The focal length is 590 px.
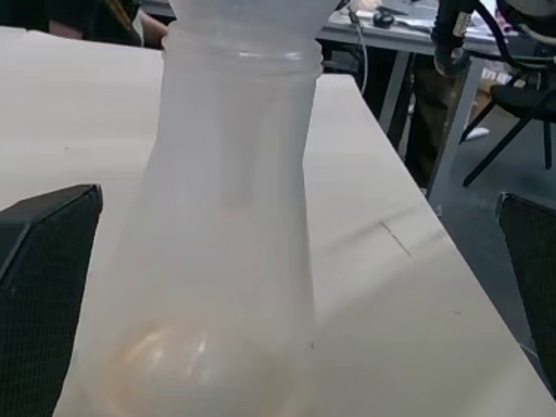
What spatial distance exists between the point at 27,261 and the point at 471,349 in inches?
9.10

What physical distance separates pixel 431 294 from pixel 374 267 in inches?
1.23

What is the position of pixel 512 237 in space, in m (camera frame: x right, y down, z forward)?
(0.039, 0.005, 0.100)

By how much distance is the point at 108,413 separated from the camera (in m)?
0.185

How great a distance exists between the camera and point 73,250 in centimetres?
8.4

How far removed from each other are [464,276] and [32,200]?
0.904 ft

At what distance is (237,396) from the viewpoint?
0.203 metres

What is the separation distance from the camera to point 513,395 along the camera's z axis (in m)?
0.240

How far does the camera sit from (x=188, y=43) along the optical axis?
0.136 meters

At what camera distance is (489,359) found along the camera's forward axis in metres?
0.258

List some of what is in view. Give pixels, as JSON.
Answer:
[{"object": "bottle", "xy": [216, 258]}]

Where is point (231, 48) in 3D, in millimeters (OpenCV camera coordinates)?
(-11, -37, 135)

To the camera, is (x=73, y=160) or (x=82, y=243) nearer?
(x=82, y=243)

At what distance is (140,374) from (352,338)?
90mm

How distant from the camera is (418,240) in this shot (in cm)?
35.2

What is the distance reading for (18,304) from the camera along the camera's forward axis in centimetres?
6.6

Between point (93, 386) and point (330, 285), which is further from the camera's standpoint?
point (330, 285)

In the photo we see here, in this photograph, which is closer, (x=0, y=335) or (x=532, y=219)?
(x=0, y=335)
